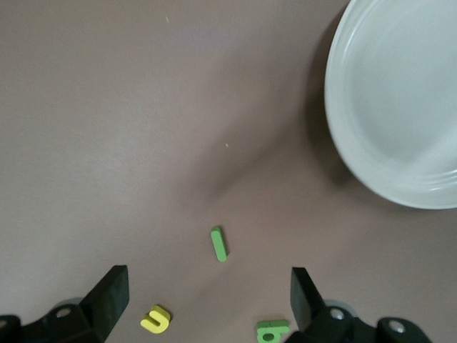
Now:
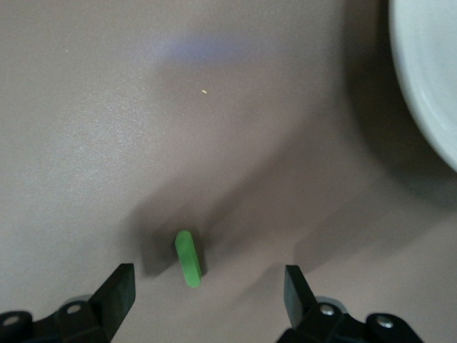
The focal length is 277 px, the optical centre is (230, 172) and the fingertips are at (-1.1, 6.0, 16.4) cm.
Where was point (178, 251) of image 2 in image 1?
[213, 239]
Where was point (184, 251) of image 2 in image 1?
[216, 239]
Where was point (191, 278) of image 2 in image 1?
[221, 256]
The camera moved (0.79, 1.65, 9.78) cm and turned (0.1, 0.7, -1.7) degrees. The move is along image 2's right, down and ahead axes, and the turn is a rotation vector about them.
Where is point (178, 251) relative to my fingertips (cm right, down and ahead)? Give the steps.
In image 1: (213, 239)
Lens distortion: small
With the camera's turn undone = (213, 239) rotated by (-0.1, -0.7, 1.7) degrees = (208, 239)
Shift in x = 208 − 178 = 30 px
Pixels from centre = 208 − 230 = -22 px
Depth = (focal length × move right − pixels from centre × move ahead) ÷ shift = (277 × 0.79 − (-22) × 9.78) ÷ 30 = (218.83 − (-215.16)) ÷ 30 = 433.99 ÷ 30 = 14.5 cm
Right of the camera = (x − centre x) × depth ÷ focal length = (178 − 230) × 14.5 ÷ 277 = -2.7 cm
Down from the camera = (y − centre y) × depth ÷ focal length = (251 − 172) × 14.5 ÷ 277 = 4.1 cm
From the fingertips = (right, down, depth) − fingertips = (-2.7, 4.1, 14.5) − (-1.1, 6.0, 16.4) = (-1.6, -1.9, -1.9) cm
Would the fingertips close on that exact spot? no
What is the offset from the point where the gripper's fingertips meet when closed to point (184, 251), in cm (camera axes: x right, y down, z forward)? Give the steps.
In image 1: (216, 239)
Lens distortion: small
With the camera's turn undone = (216, 239) rotated by (-0.1, -0.7, 1.7) degrees = (211, 239)
Shift in x = 211 − 184 = 27 px
Pixels from centre = 211 − 230 = -19 px
Depth = (focal length × move right − pixels from centre × move ahead) ÷ shift = (277 × 0.79 − (-19) × 9.78) ÷ 27 = (218.83 − (-185.82)) ÷ 27 = 404.65 ÷ 27 = 15.0 cm
Right of the camera = (x − centre x) × depth ÷ focal length = (184 − 230) × 15.0 ÷ 277 = -2.5 cm
Down from the camera = (y − centre y) × depth ÷ focal length = (251 − 172) × 15.0 ÷ 277 = 4.3 cm
From the fingertips = (right, down, depth) − fingertips = (-2.5, 4.3, 15.0) − (-1.1, 6.0, 16.4) = (-1.4, -1.7, -1.4) cm
Would the fingertips close on that exact spot? no
